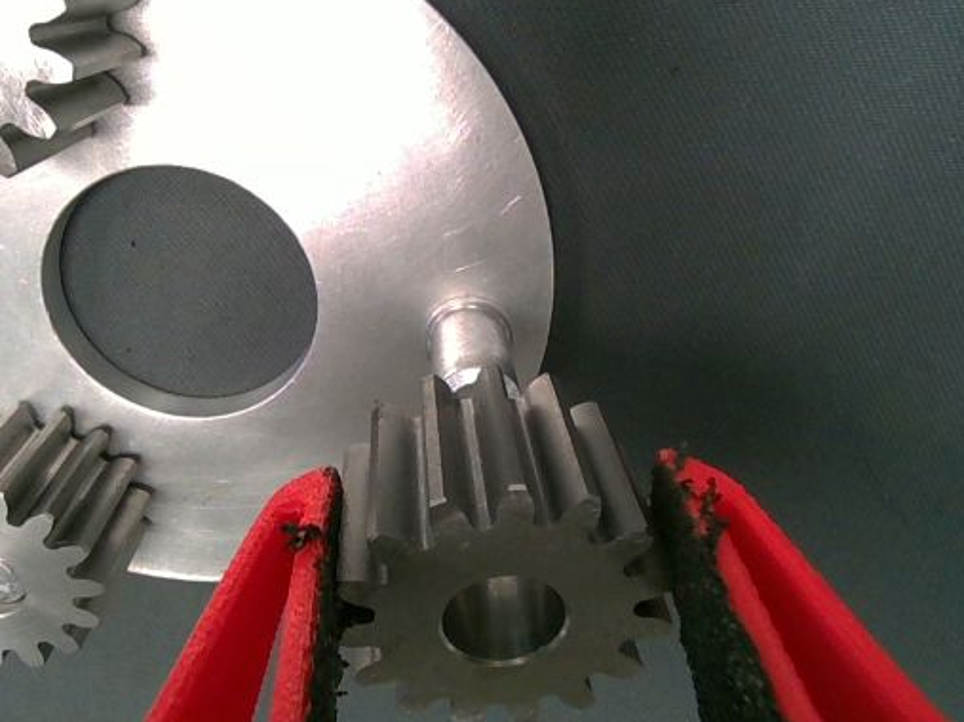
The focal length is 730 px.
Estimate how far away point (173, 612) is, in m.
0.17
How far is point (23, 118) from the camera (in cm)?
9.4
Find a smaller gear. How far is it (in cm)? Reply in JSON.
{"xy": [0, 544], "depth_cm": 12.2}
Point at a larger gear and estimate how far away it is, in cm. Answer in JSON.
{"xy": [499, 557], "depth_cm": 8.1}
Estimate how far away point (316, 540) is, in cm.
7.8
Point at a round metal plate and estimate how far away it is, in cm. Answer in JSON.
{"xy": [301, 78], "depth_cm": 11.8}
